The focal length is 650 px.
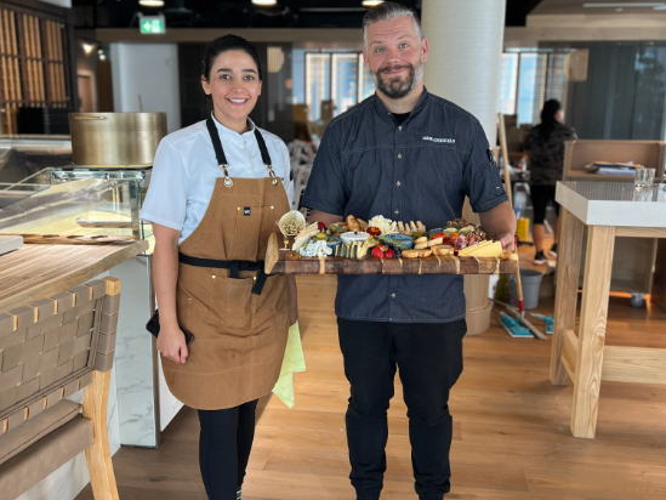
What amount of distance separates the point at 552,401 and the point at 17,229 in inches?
104

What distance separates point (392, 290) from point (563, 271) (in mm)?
1759

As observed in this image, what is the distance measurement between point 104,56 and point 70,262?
1098 cm

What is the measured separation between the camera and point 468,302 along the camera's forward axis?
4.20 meters

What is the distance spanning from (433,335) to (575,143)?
3.52 meters

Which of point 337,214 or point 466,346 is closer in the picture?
point 337,214

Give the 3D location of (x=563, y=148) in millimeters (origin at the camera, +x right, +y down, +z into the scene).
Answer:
(2217, -975, 6311)

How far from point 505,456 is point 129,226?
6.03ft

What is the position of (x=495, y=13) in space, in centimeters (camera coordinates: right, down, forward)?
(99, -144, 401)

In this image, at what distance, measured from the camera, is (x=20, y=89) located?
8.08m

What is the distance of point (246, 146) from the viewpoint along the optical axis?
1.89 m

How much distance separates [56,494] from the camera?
2279mm

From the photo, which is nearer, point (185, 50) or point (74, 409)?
point (74, 409)

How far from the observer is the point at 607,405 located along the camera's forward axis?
10.8 ft

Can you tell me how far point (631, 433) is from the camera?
9.81 ft

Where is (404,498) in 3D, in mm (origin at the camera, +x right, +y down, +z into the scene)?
(270, 936, 2465)

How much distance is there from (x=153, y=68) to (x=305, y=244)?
11541mm

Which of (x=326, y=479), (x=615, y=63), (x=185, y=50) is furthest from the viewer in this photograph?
(x=185, y=50)

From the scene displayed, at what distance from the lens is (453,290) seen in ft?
6.68

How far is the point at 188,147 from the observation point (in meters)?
1.80

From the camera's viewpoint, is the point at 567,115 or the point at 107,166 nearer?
the point at 107,166

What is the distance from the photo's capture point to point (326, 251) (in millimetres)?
1728

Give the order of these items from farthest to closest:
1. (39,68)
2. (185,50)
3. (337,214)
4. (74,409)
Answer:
(185,50) > (39,68) > (337,214) > (74,409)
